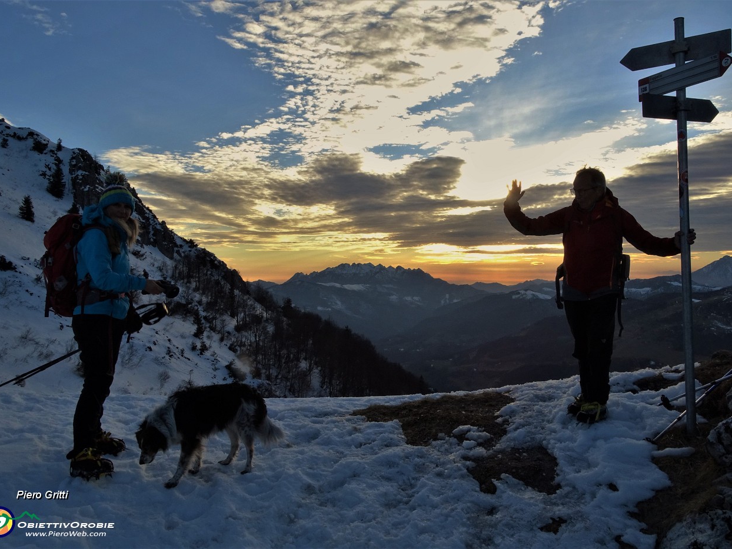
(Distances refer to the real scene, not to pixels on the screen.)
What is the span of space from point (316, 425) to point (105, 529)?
354cm

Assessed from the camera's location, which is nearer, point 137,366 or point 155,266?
point 137,366

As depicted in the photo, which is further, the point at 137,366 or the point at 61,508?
the point at 137,366

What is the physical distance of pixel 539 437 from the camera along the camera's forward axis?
20.1 ft

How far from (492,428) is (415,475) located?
76.1 inches

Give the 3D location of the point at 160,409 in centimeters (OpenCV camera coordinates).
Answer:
(-264, 175, 542)

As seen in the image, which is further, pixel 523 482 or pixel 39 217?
pixel 39 217

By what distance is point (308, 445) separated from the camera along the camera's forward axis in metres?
6.65

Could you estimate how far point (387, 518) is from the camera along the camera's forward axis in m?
4.64

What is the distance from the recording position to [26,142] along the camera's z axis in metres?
62.2

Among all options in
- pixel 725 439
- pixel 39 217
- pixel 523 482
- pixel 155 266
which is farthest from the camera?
pixel 155 266

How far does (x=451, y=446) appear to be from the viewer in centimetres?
628

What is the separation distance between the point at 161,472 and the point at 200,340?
45.3m

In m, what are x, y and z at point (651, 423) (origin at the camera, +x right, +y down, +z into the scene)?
(4.08, 2.13, 5.72)

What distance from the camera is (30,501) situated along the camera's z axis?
179 inches

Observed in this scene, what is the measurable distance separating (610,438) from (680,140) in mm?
4031

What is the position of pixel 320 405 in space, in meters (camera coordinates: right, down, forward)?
(-0.94, 2.79, 8.78)

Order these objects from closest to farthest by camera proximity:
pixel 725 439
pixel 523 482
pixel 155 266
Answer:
pixel 725 439, pixel 523 482, pixel 155 266

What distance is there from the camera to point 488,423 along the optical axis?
22.9ft

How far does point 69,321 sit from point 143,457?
2925 cm

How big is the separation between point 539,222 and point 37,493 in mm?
7220

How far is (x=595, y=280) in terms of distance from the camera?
5719 millimetres

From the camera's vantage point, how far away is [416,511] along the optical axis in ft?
15.5
